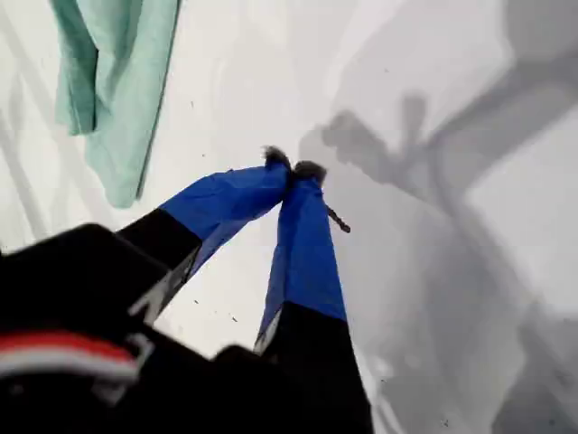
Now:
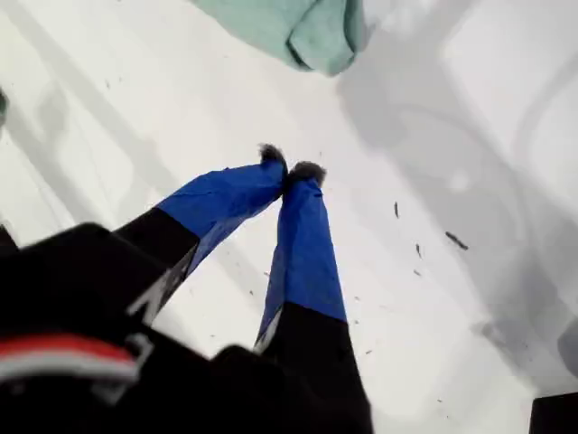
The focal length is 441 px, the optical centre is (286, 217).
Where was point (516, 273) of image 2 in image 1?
[379, 308]
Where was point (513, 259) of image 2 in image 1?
[374, 286]
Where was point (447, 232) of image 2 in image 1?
hidden
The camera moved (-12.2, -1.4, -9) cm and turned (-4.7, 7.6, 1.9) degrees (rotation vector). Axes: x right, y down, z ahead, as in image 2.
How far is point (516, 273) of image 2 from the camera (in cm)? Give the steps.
Match in image 1: (379, 308)
Lens distortion: small
Without the rotation = (379, 308) rotated by (4.7, -7.6, -1.9) degrees = (321, 267)
Disparity in x = 321 - 516 = -195 px
Pixels from centre = 321 - 286 = 35 px
Depth = (focal length × move right - pixels from centre × move ahead) / disparity = (441 × (-12.2) - 35 × (-9)) / (-195) = (-5380.2 - (-315)) / (-195) = -5065.2 / (-195) = 26.0 cm
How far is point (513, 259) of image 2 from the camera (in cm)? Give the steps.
Match in image 1: (374, 286)
Lens distortion: small
Without the rotation = (374, 286) rotated by (4.7, -7.6, -1.9) degrees = (315, 246)
Disparity in x = 315 - 513 = -198 px
Pixels from centre = 315 - 286 = 29 px
Depth = (focal length × move right - pixels from centre × move ahead) / disparity = (441 × (-12.2) - 29 × (-9)) / (-198) = (-5380.2 - (-261)) / (-198) = -5119.2 / (-198) = 25.9 cm
